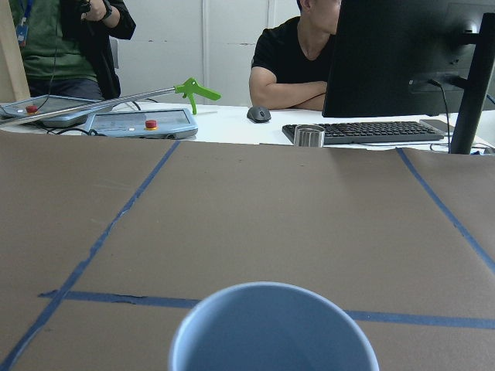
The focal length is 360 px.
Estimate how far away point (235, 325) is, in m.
0.176
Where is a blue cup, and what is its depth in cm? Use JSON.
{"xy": [255, 326], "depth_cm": 17.9}
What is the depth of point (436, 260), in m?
0.361
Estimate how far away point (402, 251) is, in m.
0.375
